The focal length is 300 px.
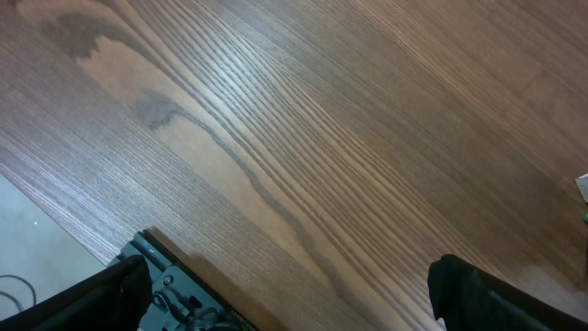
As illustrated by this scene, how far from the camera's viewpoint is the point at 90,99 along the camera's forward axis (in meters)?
0.339

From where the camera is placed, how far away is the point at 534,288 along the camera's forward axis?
34.1 cm

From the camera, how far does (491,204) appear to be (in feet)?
1.140

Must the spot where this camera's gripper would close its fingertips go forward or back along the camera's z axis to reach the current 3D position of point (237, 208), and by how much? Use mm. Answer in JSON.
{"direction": "forward", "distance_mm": 241}

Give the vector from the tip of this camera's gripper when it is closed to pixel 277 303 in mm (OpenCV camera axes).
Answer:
(-20, 118, 233)

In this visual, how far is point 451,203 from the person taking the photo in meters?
0.346

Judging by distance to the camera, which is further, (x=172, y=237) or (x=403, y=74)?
(x=403, y=74)

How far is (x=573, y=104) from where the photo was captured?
362mm

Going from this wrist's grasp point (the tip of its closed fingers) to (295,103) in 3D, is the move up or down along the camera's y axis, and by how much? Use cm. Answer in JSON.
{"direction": "up", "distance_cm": 10.7}

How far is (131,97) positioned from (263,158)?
167mm

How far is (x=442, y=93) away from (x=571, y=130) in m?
0.166

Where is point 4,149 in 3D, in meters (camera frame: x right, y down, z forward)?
(-0.326, -0.019, 0.330)

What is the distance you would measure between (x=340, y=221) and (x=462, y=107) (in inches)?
7.93

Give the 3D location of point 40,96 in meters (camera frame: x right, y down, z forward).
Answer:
(-0.291, -0.080, 0.337)

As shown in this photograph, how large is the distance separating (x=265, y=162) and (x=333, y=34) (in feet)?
0.572

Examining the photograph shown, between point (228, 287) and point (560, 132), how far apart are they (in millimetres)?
434

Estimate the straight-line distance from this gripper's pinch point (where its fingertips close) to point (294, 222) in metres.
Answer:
0.243

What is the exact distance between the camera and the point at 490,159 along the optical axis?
0.352m

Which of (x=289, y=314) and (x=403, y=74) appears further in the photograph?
(x=403, y=74)

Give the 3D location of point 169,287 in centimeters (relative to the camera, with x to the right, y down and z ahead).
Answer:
(-12.8, 12.3, 30.0)

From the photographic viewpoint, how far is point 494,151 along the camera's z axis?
353mm

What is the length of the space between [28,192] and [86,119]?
101 mm

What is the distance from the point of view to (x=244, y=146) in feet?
1.122

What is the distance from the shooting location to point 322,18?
359 millimetres

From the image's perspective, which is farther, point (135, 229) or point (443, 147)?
point (443, 147)
